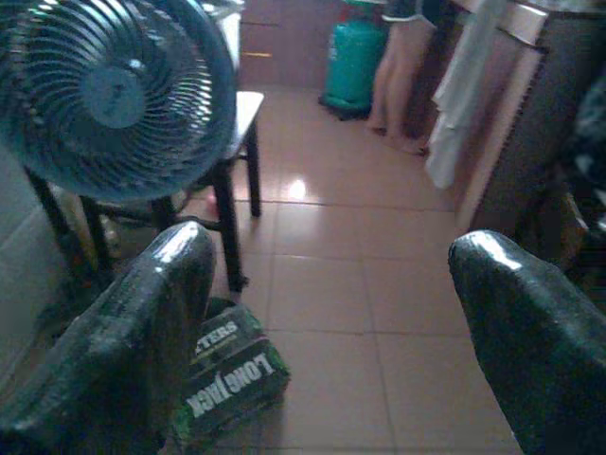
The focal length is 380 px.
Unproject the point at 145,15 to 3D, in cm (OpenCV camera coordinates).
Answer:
(-15.3, -19.9, 36.7)

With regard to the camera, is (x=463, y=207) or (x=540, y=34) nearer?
(x=540, y=34)

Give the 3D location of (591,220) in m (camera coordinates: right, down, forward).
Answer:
(0.526, -0.005, 0.701)

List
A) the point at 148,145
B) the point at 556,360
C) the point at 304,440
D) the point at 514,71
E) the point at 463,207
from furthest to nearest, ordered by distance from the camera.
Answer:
the point at 463,207, the point at 514,71, the point at 304,440, the point at 148,145, the point at 556,360

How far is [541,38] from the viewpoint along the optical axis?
2.897 feet

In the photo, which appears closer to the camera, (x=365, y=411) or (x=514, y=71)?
(x=365, y=411)

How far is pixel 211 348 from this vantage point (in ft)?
2.42

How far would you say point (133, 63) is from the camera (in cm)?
37.6

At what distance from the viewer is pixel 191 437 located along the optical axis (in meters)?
0.64

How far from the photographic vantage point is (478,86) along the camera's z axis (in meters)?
1.13

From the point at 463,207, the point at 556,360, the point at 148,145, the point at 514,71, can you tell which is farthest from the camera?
the point at 463,207

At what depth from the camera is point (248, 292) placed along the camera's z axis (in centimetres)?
102.4

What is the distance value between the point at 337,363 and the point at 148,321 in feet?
2.88

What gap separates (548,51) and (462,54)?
0.26m

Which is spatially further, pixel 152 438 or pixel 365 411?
pixel 365 411

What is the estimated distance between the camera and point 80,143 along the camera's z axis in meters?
0.40

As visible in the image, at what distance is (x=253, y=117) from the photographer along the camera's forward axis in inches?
36.91

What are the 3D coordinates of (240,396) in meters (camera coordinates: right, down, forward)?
(-0.117, 0.315, 0.694)

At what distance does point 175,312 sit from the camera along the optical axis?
74 millimetres

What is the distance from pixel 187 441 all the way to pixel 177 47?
1.989 ft

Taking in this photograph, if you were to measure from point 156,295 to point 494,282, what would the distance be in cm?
6.6

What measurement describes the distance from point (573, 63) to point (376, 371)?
840 millimetres

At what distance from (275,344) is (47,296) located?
1.781 feet
